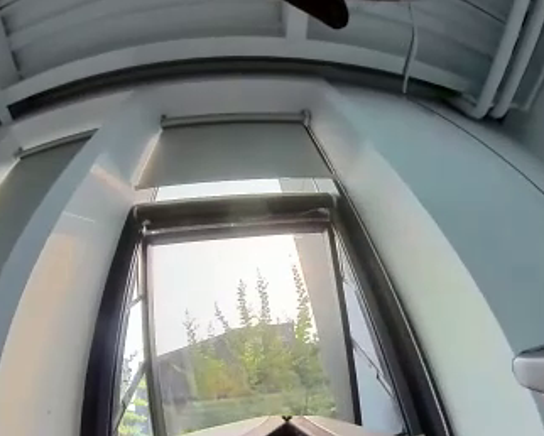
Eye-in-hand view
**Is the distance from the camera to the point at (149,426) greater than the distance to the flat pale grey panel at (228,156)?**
no

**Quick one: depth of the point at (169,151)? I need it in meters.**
1.100 metres

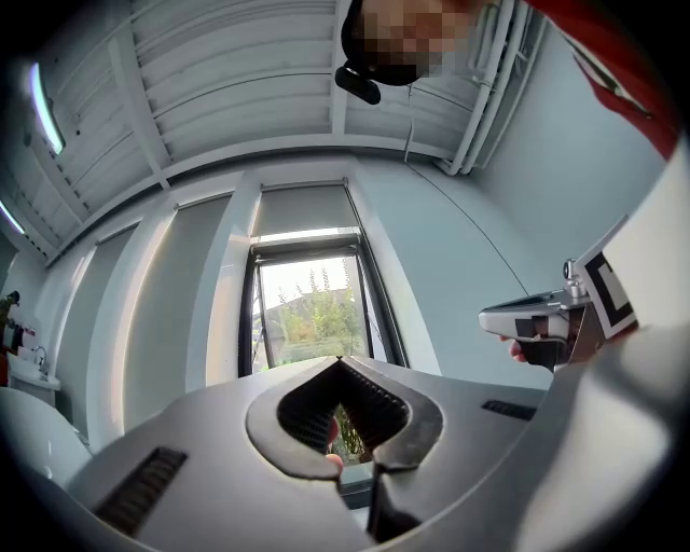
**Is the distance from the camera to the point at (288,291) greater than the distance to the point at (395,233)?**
yes

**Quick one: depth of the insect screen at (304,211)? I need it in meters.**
1.096 metres

